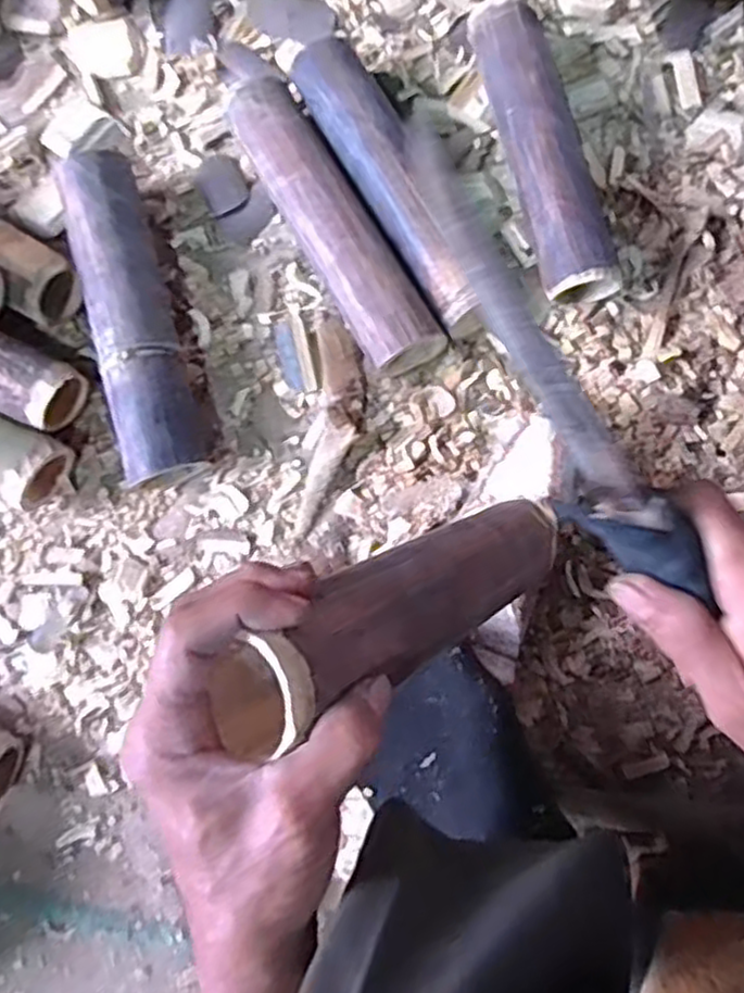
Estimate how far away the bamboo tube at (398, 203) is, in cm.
62.2
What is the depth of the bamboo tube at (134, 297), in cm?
59.6
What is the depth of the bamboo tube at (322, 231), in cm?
62.0
